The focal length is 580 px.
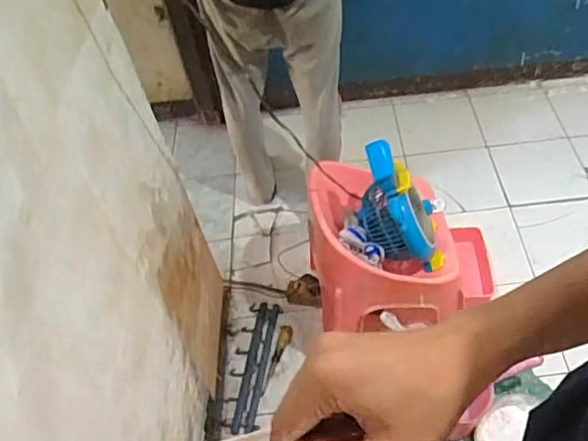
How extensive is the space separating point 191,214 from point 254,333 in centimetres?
42.7

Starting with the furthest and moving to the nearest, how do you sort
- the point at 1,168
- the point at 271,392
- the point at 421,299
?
the point at 271,392, the point at 421,299, the point at 1,168

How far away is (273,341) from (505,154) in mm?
1066

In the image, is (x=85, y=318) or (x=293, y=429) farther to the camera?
(x=85, y=318)

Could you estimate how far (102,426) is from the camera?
2.806ft

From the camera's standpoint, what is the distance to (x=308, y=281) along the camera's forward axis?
5.818ft

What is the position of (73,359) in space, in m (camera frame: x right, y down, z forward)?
(-0.281, 0.181, 0.791)

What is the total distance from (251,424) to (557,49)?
1.748m

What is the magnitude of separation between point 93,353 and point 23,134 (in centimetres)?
30.8

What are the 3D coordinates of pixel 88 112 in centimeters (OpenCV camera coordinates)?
(-31.4, -16.6, 97.0)

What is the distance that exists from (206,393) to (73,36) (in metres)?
0.821

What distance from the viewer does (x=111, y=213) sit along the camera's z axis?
3.165 ft

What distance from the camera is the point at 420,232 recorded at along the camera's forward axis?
1305 mm

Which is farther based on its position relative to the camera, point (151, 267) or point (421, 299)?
point (421, 299)

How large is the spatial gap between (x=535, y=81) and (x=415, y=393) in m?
2.242

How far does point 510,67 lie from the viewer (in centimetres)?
221.5

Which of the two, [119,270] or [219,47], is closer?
[119,270]

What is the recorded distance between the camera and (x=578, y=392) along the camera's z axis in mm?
414

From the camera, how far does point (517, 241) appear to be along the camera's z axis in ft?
5.715

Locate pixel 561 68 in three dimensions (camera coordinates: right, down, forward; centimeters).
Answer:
(104.9, -60.0, 216.5)

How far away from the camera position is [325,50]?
61.31 inches

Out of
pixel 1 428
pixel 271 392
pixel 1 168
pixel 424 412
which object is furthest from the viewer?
pixel 271 392

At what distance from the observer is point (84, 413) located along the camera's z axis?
2.641 feet
